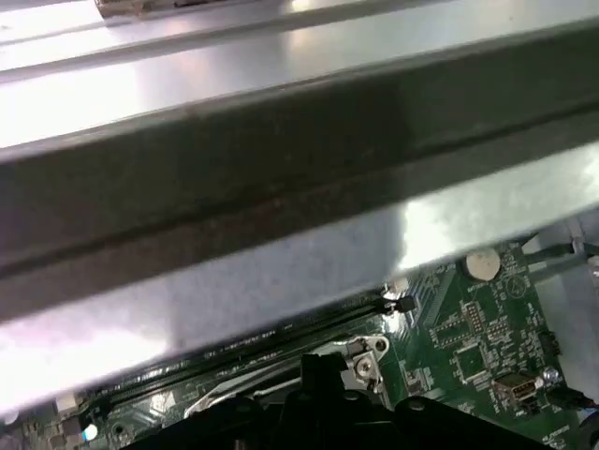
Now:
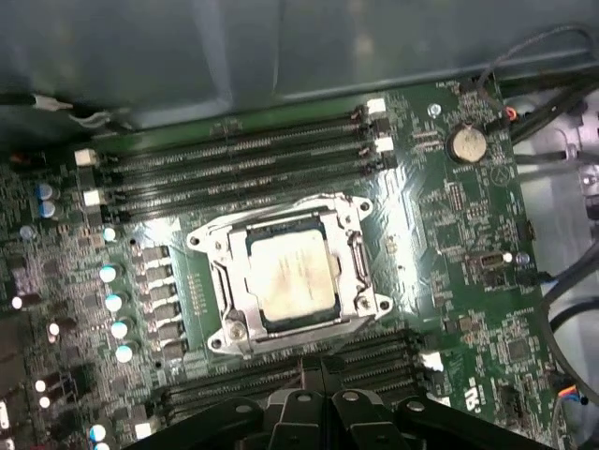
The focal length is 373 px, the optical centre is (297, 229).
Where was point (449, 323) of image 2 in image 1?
out of view
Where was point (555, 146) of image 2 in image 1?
[561, 238]
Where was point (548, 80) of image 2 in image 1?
hidden
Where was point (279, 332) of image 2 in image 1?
out of view
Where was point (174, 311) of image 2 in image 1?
out of view
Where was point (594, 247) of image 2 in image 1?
out of view
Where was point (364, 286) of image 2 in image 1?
hidden
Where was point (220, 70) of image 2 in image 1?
hidden
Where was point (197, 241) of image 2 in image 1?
hidden
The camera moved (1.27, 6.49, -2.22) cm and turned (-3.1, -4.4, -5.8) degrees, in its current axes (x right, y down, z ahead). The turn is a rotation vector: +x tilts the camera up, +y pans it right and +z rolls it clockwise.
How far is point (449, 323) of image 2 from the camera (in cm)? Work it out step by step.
Match in image 1: out of view, so can't triangulate
Depth by eye ≈ 21.0 cm
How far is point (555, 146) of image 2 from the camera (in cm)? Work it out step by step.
Match in image 1: (561, 238)
Lens distortion: small
With the camera's turn undone = (561, 238) rotated by (3.1, 4.4, 5.8) degrees = (605, 247)
Shift in y = 247 - 146 = 101 px
Pixels from centre = 247 - 229 = 18 px
Depth = (focal length · move down - pixels from centre · move ahead) / shift = (373 · 6.49 - 18 · (-2.22)) / 101 = (2420.77 - (-39.96)) / 101 = 2460.73 / 101 = 24.4 cm
